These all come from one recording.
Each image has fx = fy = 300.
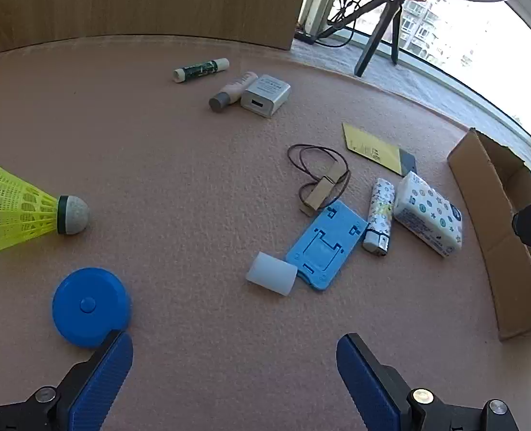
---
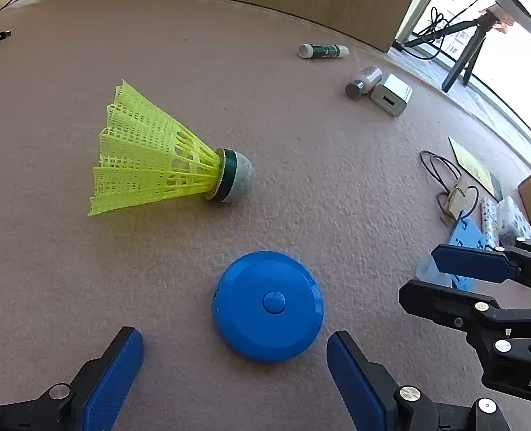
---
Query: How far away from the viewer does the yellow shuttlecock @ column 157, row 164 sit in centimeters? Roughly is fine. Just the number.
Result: 11
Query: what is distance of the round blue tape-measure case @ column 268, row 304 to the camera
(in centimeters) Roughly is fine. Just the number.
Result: 12
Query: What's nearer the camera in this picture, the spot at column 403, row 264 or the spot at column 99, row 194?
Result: spot at column 99, row 194
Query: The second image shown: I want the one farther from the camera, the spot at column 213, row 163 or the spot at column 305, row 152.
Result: spot at column 305, row 152
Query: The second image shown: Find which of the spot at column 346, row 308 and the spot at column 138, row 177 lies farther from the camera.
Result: spot at column 346, row 308
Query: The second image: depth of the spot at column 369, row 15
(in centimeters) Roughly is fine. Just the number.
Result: 35
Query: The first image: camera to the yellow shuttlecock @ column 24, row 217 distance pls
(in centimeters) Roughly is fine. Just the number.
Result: 14
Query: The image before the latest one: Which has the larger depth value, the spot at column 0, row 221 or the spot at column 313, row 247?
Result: spot at column 313, row 247
